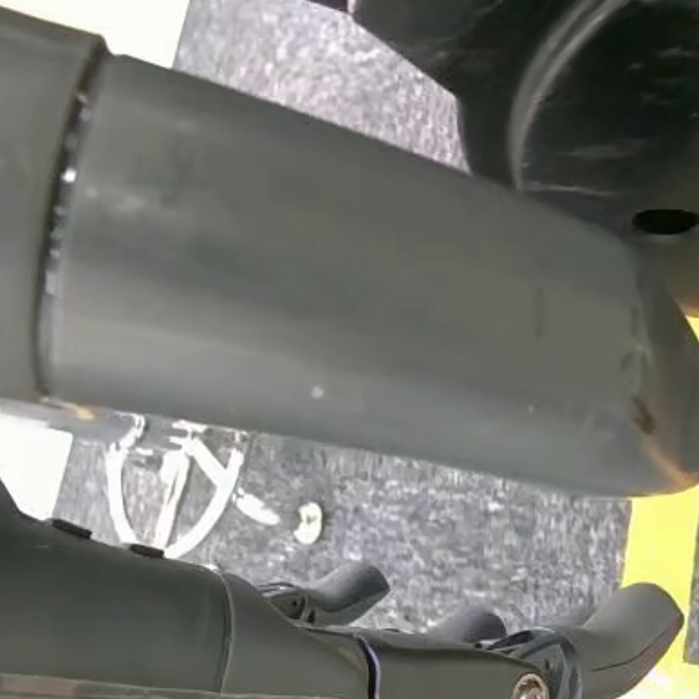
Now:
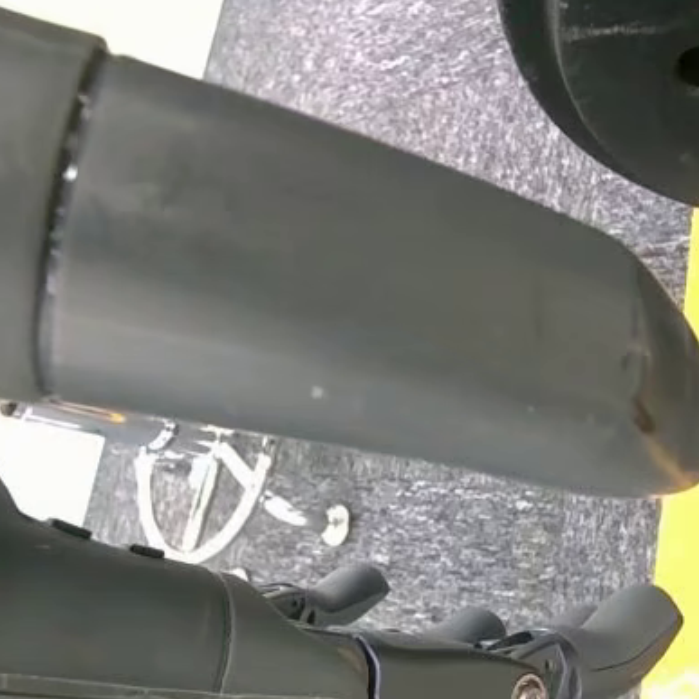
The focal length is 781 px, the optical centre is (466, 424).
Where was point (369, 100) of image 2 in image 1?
[343, 91]
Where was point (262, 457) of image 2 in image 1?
[235, 453]
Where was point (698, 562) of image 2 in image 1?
[667, 567]
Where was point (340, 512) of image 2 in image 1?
[313, 509]
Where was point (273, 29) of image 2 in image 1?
[246, 15]
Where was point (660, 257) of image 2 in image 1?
hidden
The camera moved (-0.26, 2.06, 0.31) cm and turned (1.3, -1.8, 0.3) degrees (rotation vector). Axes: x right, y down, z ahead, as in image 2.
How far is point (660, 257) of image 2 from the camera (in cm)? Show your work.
In image 1: hidden, so can't triangulate
Depth ≈ 76.1 cm
